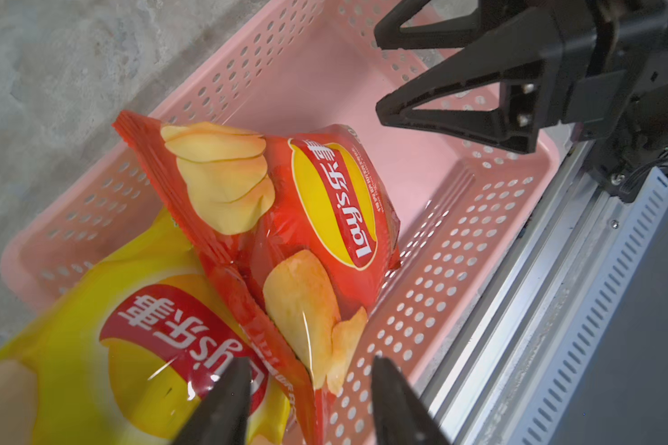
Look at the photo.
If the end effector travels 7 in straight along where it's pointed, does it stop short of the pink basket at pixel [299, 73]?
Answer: Yep.
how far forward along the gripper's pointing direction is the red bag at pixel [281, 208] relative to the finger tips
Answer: The approach-axis offset between the TCP and the red bag at pixel [281, 208] is 7.0 cm.
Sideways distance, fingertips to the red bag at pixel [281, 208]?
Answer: The horizontal offset in the image from the tool tip to the red bag at pixel [281, 208] is 1.6 cm to the left.
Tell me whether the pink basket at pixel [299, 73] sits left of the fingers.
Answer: Yep.
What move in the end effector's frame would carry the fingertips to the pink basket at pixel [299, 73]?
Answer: The TCP reaches the pink basket at pixel [299, 73] after a tool-frame translation of 1.3 cm to the left, 5.4 cm up and 26.1 cm forward.
